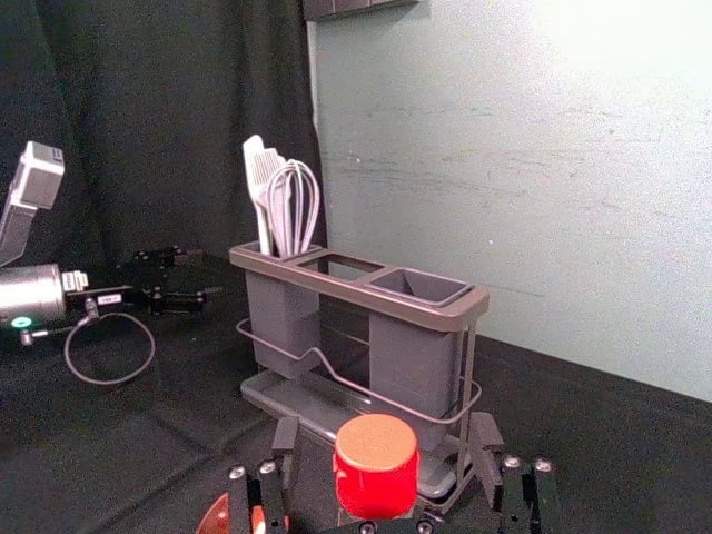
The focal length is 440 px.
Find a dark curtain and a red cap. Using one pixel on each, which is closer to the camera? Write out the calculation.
Dark curtain: at (168, 134), depth: about 86.0 cm
Red cap: at (377, 461), depth: about 13.9 cm
Comparison: 13.9 < 86.0
Closer to the camera: red cap
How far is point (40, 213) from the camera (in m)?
0.743
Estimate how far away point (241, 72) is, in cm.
90.4
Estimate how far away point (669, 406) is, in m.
0.428
